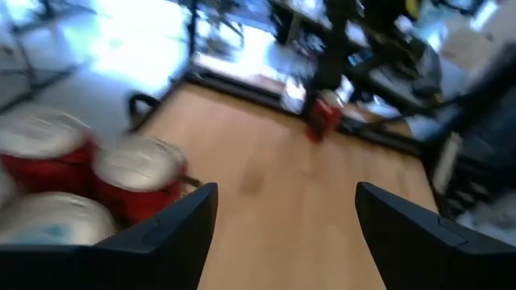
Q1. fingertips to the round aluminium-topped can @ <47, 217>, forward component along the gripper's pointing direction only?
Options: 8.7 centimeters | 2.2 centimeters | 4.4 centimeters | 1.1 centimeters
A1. 2.2 centimeters

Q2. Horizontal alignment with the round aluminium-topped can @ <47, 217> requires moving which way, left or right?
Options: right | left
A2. left

